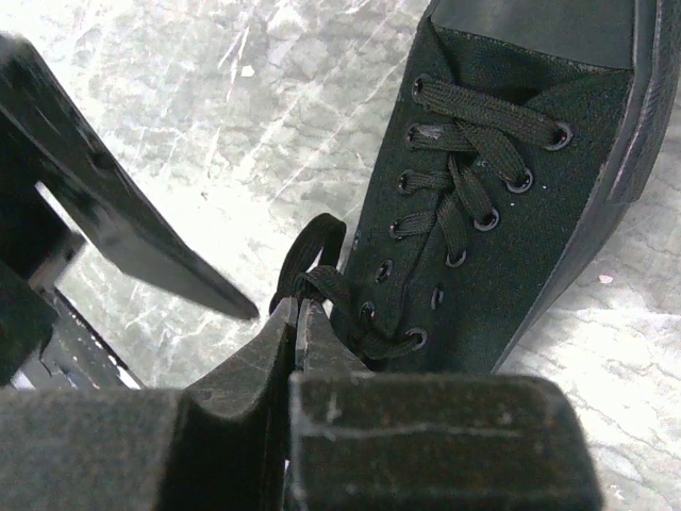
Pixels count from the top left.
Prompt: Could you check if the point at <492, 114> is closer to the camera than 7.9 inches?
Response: yes

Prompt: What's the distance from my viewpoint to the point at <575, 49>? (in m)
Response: roughly 0.133 meters

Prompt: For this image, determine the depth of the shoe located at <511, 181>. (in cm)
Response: roughly 15.0 centimeters

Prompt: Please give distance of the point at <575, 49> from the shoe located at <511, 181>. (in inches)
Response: roughly 1.6 inches

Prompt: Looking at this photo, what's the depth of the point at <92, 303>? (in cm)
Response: roughly 38.3 centimeters

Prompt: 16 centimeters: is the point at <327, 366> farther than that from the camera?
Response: no

